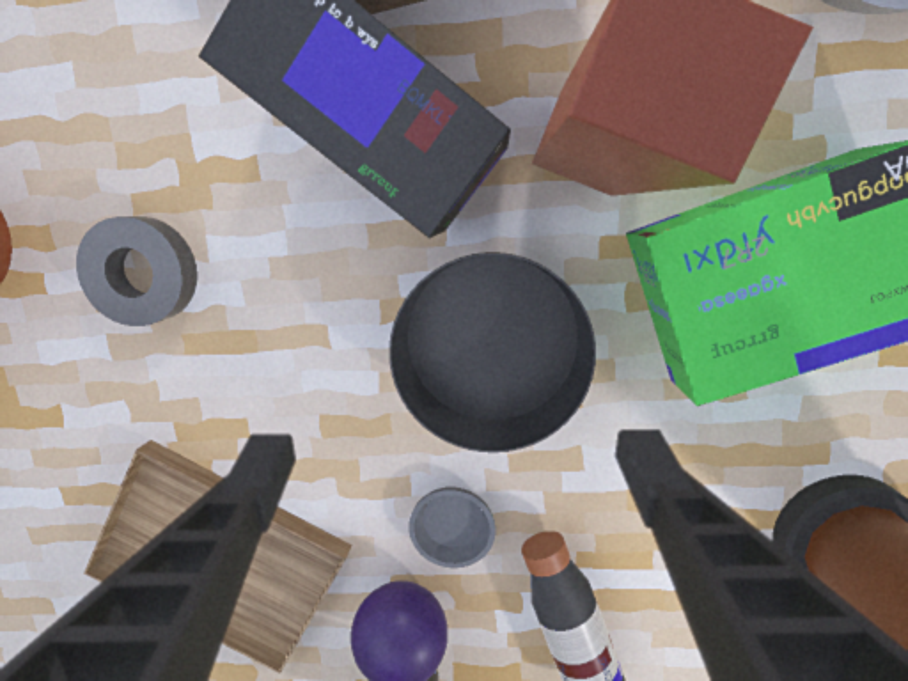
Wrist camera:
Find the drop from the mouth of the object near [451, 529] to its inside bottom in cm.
1.2 cm.
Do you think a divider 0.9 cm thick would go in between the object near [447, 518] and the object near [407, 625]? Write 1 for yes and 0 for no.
1
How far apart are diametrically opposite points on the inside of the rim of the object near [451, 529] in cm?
5.2 cm.
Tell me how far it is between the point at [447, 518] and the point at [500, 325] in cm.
14.5 cm.
